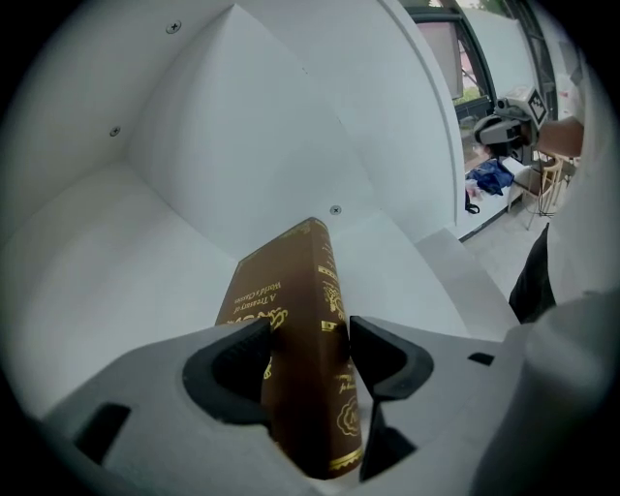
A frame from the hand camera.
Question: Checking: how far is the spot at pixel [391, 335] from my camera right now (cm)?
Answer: 7.1 cm.

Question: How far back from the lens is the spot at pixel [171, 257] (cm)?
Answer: 13.3 cm.

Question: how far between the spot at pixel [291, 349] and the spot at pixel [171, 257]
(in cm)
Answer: 16.3 cm.

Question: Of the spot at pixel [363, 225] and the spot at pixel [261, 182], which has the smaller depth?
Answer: The spot at pixel [261, 182].

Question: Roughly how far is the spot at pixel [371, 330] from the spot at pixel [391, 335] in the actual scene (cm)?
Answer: 1.3 cm.

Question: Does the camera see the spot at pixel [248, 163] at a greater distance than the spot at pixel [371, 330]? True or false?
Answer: True.

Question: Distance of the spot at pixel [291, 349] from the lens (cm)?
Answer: 9.2 cm.

